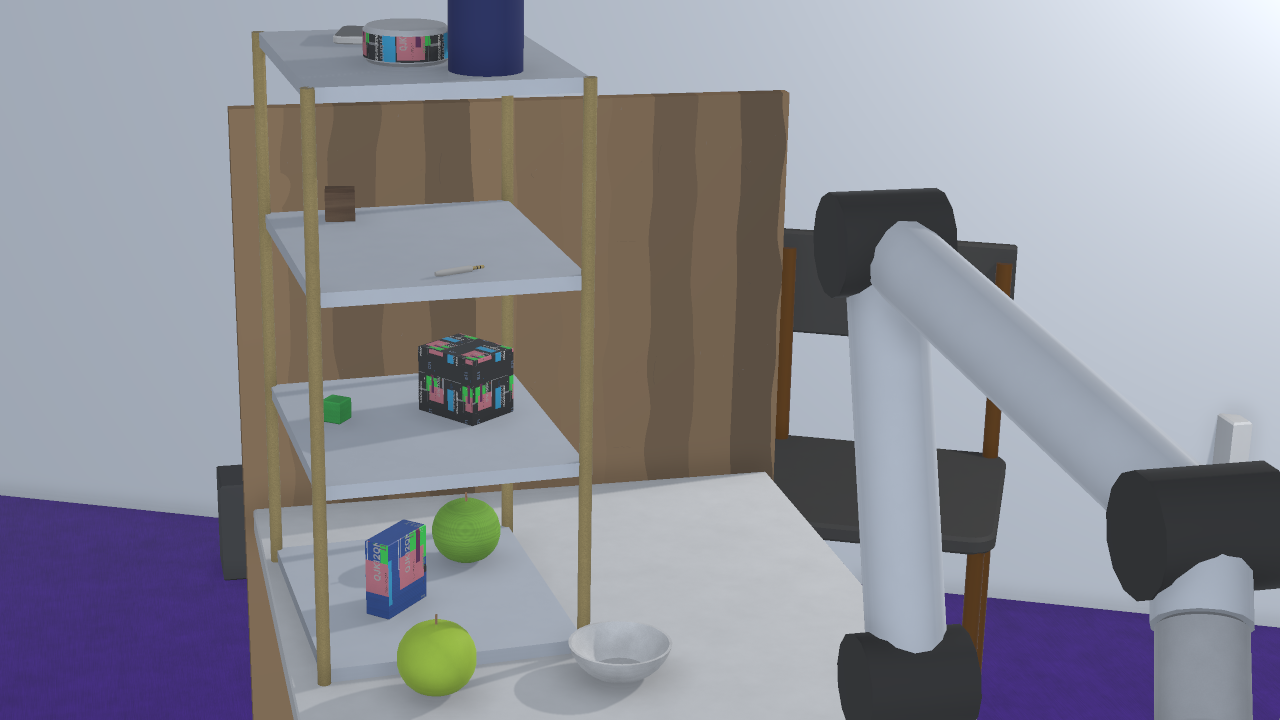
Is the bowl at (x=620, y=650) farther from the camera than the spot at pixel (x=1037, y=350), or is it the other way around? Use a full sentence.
Depth comparison of the bowl at (x=620, y=650) and the spot at pixel (x=1037, y=350): the farther is the bowl at (x=620, y=650).
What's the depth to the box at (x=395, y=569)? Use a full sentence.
The estimated depth of the box at (x=395, y=569) from the camera is 7.3 ft.
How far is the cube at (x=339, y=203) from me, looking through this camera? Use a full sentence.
The depth at the cube at (x=339, y=203) is 7.4 ft.
